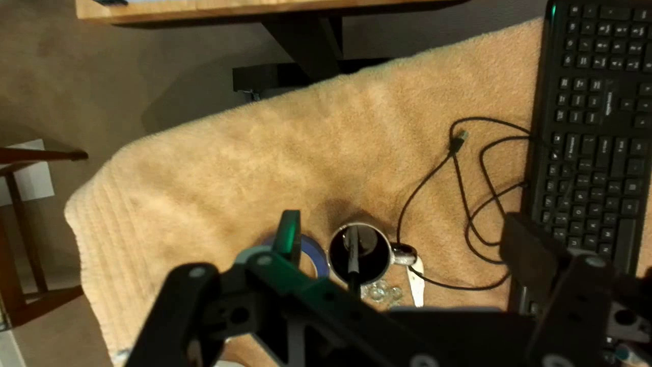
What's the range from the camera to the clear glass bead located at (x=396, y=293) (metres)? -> 0.494
